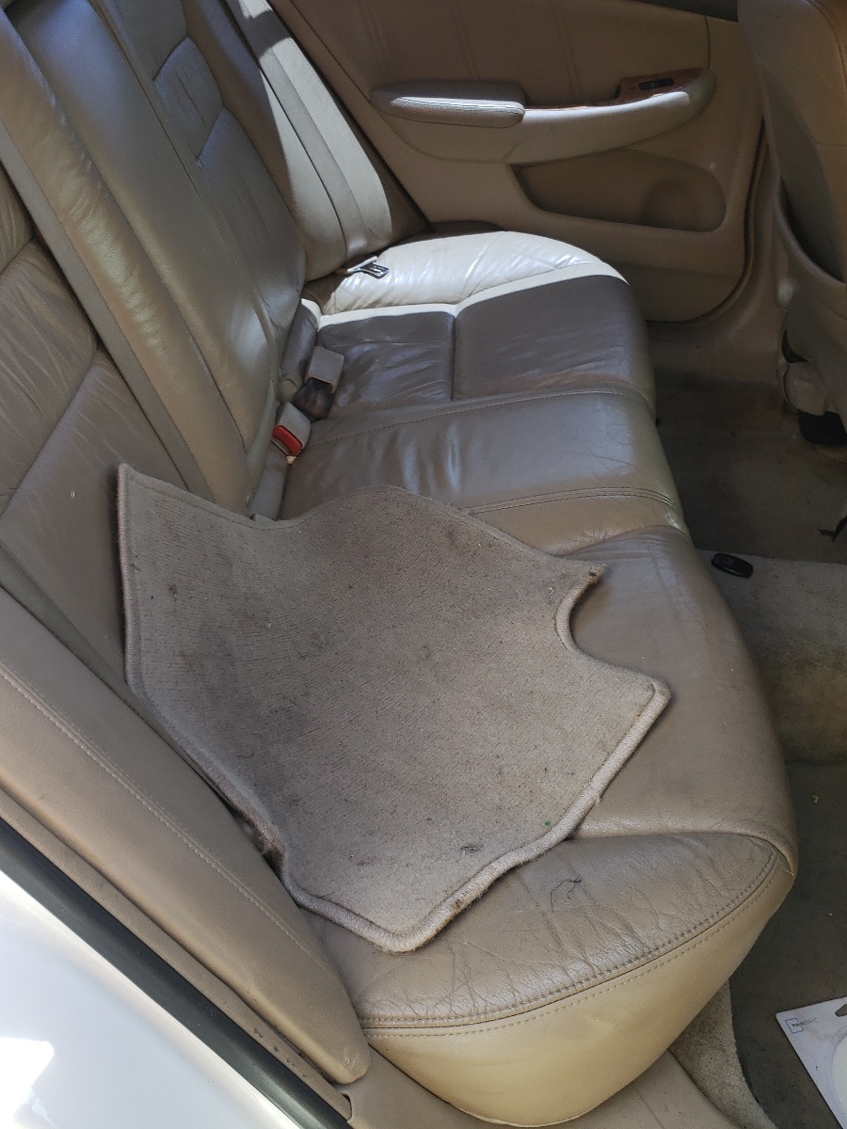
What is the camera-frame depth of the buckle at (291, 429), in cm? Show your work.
Edges: (277, 418), (306, 443)
Actual size across the line of sight ≈ 4.3 cm
Size in the image = sqrt((306 - 277)^2 + (443 - 418)^2) = 38 px
Focal length ≈ 1130 px
Distance from the camera = focal length * actual size / size in the image = 1130 * 4.3 / 38 = 127.9 cm
